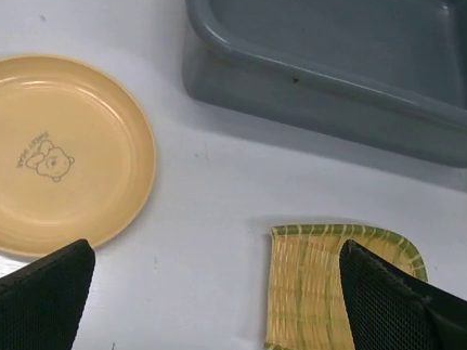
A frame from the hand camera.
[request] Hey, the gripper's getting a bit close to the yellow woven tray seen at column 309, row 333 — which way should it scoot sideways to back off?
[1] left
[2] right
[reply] 1
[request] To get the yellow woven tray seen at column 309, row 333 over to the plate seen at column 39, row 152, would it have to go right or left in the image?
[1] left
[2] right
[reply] 1
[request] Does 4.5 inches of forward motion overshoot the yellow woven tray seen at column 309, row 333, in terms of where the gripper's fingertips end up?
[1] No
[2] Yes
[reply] 2
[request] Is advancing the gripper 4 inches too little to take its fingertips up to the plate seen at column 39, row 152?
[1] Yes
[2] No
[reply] 1
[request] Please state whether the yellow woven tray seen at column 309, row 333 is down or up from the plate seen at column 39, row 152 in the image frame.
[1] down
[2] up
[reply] 1
